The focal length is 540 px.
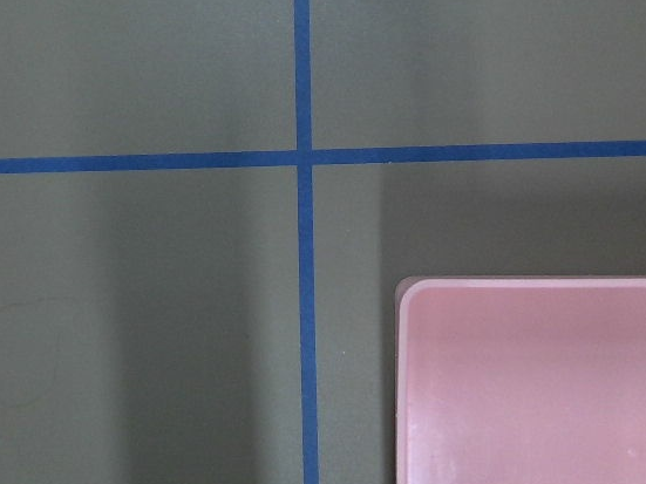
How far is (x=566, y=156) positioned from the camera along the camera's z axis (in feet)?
1.155

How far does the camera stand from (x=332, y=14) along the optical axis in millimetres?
352

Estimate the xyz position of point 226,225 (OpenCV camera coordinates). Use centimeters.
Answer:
(-6.4, -1.1, 35.9)

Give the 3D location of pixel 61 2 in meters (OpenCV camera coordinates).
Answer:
(-0.174, -0.159, 0.355)

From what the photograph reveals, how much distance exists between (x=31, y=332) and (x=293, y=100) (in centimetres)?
23.6

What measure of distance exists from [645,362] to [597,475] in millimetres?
77

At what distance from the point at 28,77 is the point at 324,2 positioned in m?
0.203

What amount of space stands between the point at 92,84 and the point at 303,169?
0.497 feet

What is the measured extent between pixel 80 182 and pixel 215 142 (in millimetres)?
94

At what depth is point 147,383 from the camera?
0.365m

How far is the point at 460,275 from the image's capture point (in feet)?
1.161

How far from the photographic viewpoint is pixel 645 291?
344 millimetres

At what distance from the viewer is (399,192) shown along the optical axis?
355mm

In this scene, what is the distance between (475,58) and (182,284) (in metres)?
0.243

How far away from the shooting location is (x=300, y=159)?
356mm

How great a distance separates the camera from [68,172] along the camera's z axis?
14.16 inches

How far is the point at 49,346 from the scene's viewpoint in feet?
1.199

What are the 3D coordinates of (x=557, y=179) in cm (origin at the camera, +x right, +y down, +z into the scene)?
(15.2, -4.0, 35.2)
